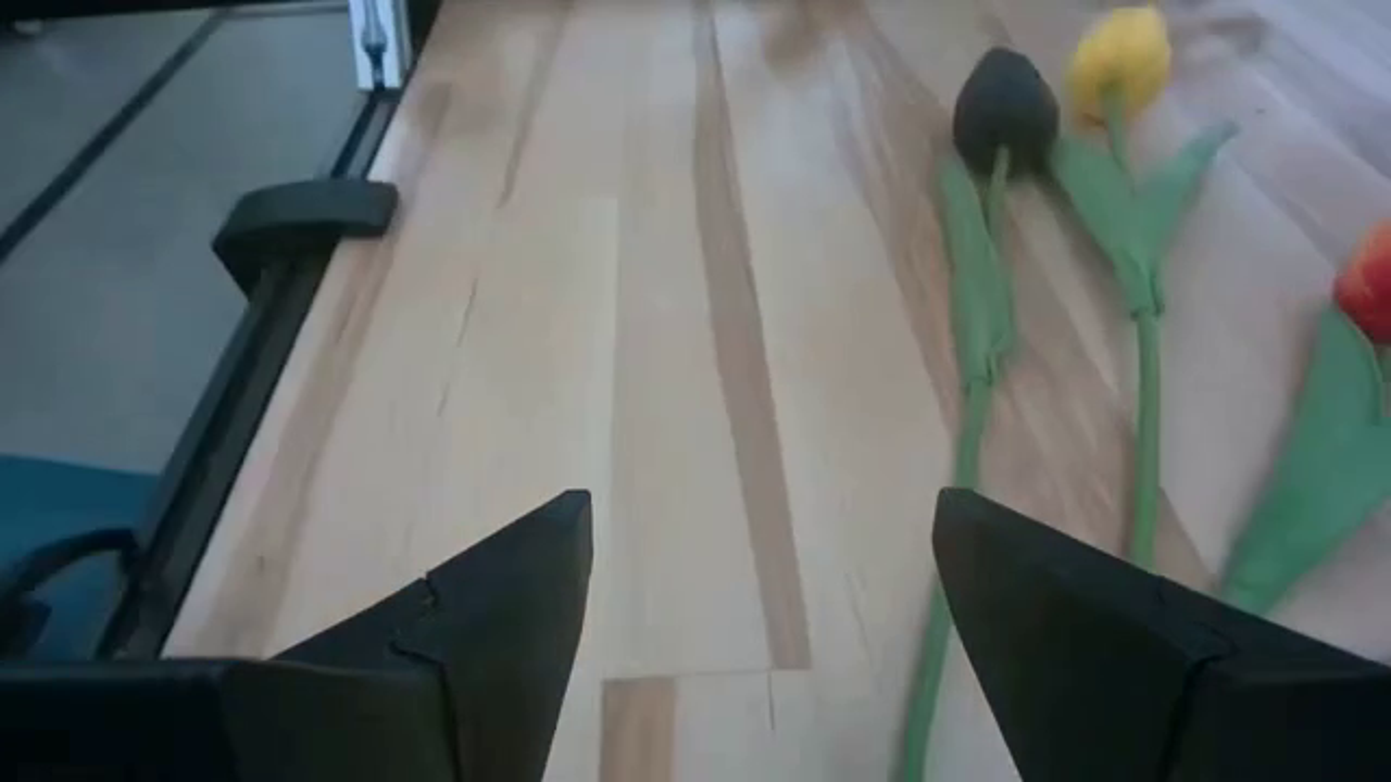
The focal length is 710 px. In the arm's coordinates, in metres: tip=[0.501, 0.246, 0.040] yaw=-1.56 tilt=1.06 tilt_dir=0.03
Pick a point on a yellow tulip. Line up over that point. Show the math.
Yellow tulip: pixel (1122, 55)
Spot straight below the gripper: (757, 640)
Error right in the picture ≈ 0.140 m
Error up in the picture ≈ 0.197 m
Picture right, in the arm's axes = (cos(yaw), sin(yaw)) = (cos(-1.56), sin(-1.56)) = (0.011, -1.000)
Picture up, in the arm's axes = (-sin(yaw), cos(yaw)) = (1.000, 0.011)
Move = error right × picture right + error up × picture up = 0.140 × (0.011, -1.000) + 0.197 × (1.000, 0.011) = (0.199, -0.138) m
New position = tip + move = (0.501, 0.246) + (0.199, -0.138) = (0.700, 0.108) m
Distance to move = √(0.199² + (-0.138)²) = 0.242 m
Lined up to begin with (within 0.02 m)? 0.242 ≥ 0.02, so no
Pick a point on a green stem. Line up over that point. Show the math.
Green stem: pixel (1146, 322)
Spot straight below the gripper: (757, 640)
Error right in the picture ≈ 0.116 m
Error up in the picture ≈ 0.089 m
Picture right, in the arm's axes = (cos(yaw), sin(yaw)) = (cos(-1.56), sin(-1.56)) = (0.011, -1.000)
Picture up, in the arm's axes = (-sin(yaw), cos(yaw)) = (1.000, 0.011)
Move = error right × picture right + error up × picture up = 0.116 × (0.011, -1.000) + 0.089 × (1.000, 0.011) = (0.090, -0.115) m
New position = tip + move = (0.501, 0.246) + (0.090, -0.115) = (0.591, 0.131) m
Distance to move = √(0.090² + (-0.115)²) = 0.146 m
Lined up to begin with (within 0.02 m)? 0.146 ≥ 0.02, so no
